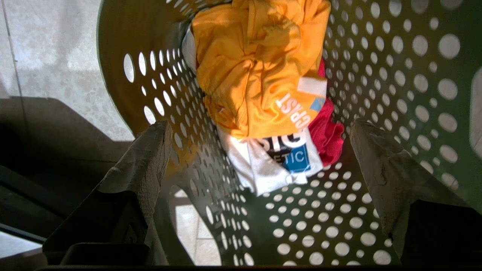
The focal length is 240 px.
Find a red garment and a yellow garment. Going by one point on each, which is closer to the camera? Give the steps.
Red garment: at (324, 126), depth: about 44.7 cm
Yellow garment: at (260, 36), depth: about 34.6 cm
Comparison: 34.6 < 44.7
Closer: yellow garment
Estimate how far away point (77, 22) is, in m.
0.422
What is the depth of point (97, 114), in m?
0.484
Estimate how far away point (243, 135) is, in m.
0.389
